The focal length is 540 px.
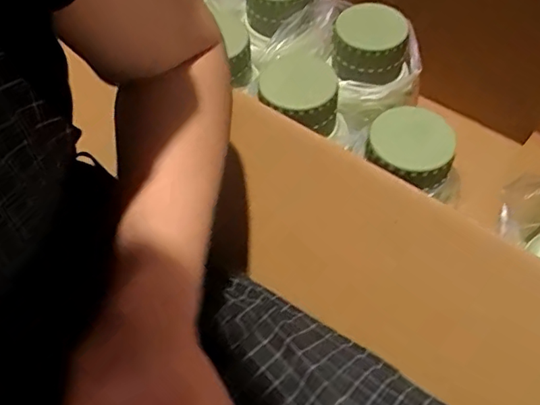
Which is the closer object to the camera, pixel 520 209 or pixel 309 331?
pixel 309 331

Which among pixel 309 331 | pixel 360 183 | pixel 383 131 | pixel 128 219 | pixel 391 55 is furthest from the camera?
pixel 391 55

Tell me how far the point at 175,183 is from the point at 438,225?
0.223m

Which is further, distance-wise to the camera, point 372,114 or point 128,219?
point 372,114

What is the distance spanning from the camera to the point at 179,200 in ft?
1.150

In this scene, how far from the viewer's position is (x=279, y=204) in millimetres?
549

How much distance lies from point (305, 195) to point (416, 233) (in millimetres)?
118

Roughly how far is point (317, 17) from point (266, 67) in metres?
0.104

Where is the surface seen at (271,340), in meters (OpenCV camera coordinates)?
(0.001, 0.105, 0.413)

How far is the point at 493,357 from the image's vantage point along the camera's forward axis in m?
0.464

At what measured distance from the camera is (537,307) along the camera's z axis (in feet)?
1.392

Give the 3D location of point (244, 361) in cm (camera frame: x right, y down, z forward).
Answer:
(-2.0, 12.0, 41.0)

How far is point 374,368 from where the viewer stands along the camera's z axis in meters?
0.417

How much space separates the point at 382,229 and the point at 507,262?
108 mm

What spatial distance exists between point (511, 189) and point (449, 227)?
0.542 feet

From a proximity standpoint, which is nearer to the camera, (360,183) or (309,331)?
(309,331)

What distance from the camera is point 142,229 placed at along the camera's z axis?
33.2 centimetres

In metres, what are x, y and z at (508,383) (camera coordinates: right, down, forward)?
(0.208, 0.157, 0.464)

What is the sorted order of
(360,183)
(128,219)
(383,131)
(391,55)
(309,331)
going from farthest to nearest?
(391,55) → (383,131) → (360,183) → (309,331) → (128,219)

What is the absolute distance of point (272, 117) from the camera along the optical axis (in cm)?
54.2

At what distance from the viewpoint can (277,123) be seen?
1.762ft

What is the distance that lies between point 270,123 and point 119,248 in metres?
0.246

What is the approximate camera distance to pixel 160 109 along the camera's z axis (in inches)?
15.41
